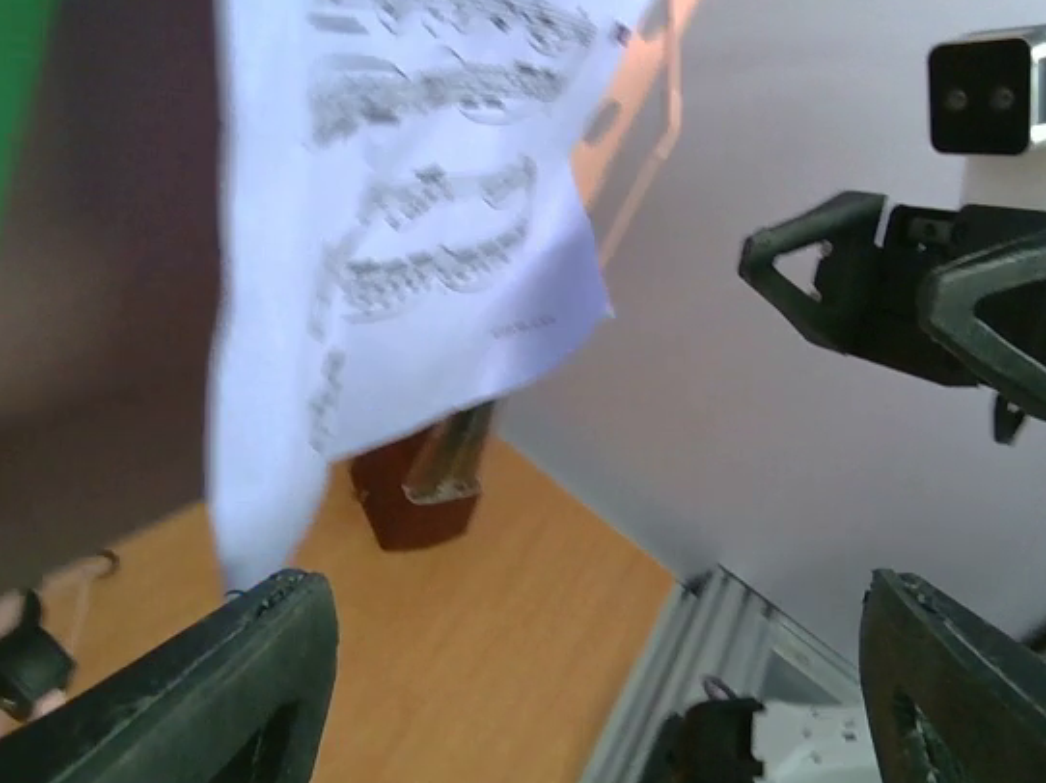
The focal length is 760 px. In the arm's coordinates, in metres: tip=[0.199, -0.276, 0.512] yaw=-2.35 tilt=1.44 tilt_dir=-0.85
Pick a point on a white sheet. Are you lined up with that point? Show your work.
White sheet: at (454, 215)
Going straight down, the gripper lands: below the picture
Gap right in the picture ≈ -0.033 m
Gap up in the picture ≈ 0.133 m
Picture right, in the arm's axes = (cos(yaw), sin(yaw)) = (cos(-2.35), sin(-2.35)) = (-0.703, -0.711)
Picture up, in the arm's axes = (-sin(yaw), cos(yaw)) = (0.711, -0.703)
Move = gap right × picture right + gap up × picture up = -0.033 × (-0.703, -0.711) + 0.133 × (0.711, -0.703) = (0.118, -0.070) m
New position = tip + move = (0.199, -0.276) + (0.118, -0.070) = (0.317, -0.346) m
Distance to move = √(0.118² + (-0.070)²) = 0.137 m
Lined up (within 0.02 m)? 0.137 ≥ 0.02, so no
